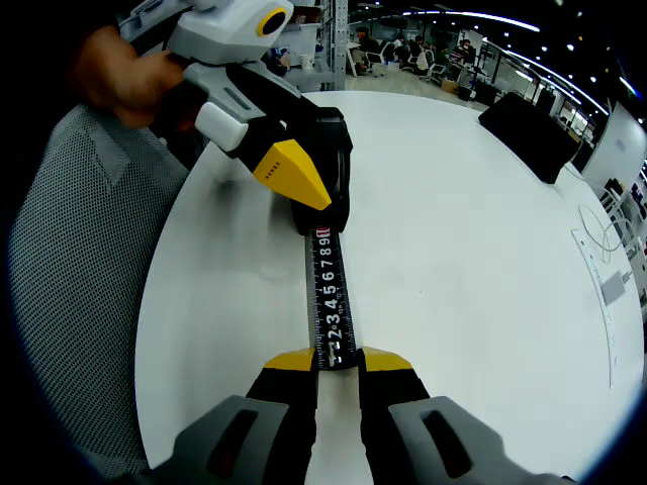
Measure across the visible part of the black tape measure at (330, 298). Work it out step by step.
True size ≈ 2.3 cm
Endpoints: (310, 301), (347, 296)
Size in the image = √((347 - 310)² + (301 - 296)²) = 37 px
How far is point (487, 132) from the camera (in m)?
0.327
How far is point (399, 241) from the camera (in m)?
0.170
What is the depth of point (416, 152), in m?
0.248
